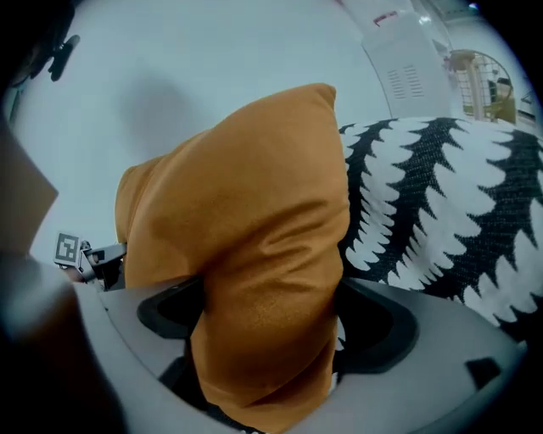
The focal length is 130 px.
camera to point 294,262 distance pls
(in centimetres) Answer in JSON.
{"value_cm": 7.5}
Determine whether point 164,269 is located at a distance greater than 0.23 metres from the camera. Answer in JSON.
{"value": false}
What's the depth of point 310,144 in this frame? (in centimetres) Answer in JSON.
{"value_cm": 7.8}
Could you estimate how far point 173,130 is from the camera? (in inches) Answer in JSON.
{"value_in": 10.5}
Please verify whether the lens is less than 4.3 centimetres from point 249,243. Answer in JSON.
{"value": false}
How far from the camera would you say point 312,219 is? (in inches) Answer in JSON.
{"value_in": 3.1}
